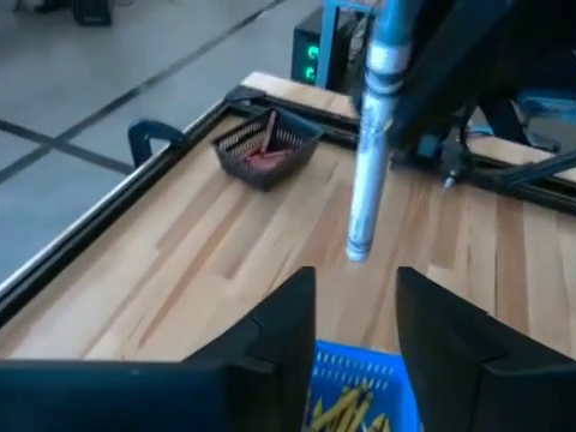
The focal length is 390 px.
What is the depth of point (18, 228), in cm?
158.9
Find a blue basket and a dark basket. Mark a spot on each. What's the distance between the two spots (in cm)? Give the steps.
Blue basket: pixel (347, 365), depth ≈ 37.7 cm
Dark basket: pixel (295, 136), depth ≈ 66.6 cm
Gap in the image plane ≈ 29.3 cm
Depth gap = 66.6 - 37.7 = 28.9 cm
Distance = √(gap in the image plane² + depth gap²) = √(29.3² + 28.9²) = 41.2 cm
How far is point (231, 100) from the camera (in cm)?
73.4
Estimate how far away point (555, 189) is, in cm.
65.7
